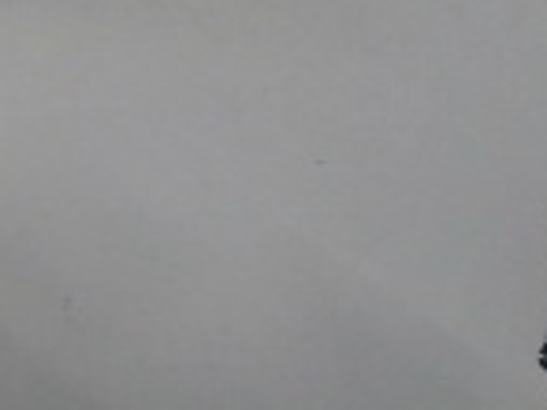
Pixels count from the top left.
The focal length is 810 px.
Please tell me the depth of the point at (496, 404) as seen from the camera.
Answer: Approximately 16.1 centimetres
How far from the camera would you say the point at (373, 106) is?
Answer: Approximately 20.2 centimetres
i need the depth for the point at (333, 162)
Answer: Approximately 18.6 centimetres
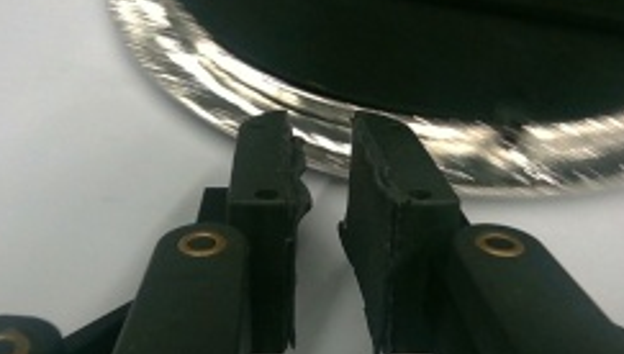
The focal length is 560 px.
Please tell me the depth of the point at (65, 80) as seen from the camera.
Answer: Approximately 12.9 centimetres
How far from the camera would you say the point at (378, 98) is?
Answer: Approximately 12.1 centimetres
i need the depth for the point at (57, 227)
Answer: Approximately 11.3 centimetres
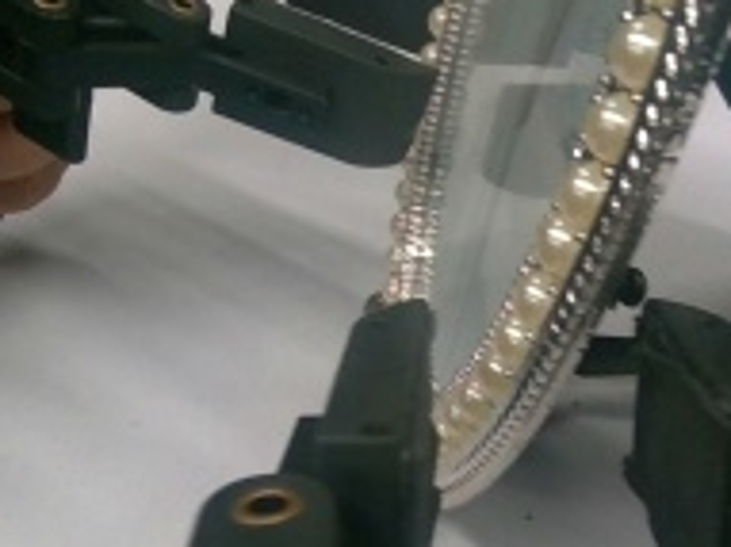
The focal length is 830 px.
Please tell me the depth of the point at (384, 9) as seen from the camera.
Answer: Approximately 20.7 centimetres
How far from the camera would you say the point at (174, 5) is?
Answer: Approximately 15.6 centimetres
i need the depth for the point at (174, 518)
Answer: Approximately 18.7 centimetres
